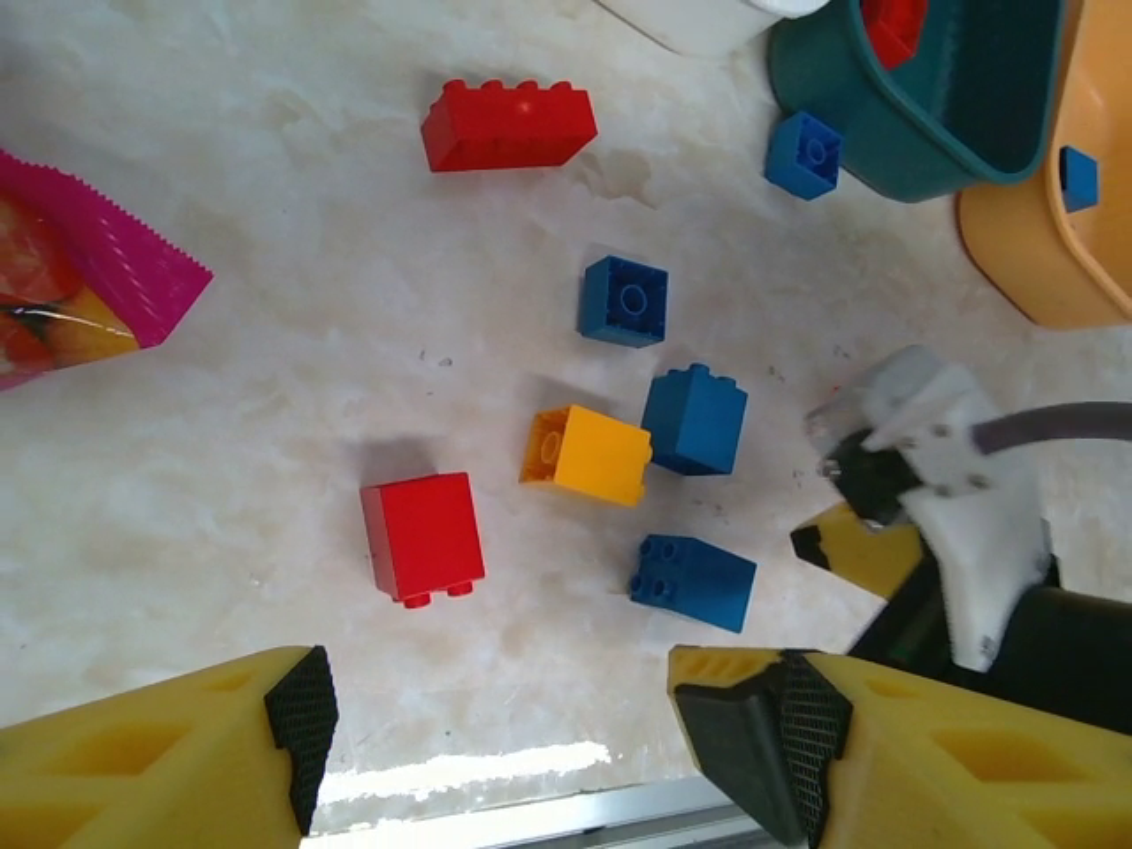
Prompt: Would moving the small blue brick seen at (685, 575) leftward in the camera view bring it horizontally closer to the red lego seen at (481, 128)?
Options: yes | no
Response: yes

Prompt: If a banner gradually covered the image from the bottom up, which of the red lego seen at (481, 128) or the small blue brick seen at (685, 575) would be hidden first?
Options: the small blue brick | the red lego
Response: the small blue brick

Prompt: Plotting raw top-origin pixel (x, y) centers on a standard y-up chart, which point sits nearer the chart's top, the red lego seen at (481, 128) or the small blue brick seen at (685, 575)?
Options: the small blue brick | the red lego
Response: the small blue brick

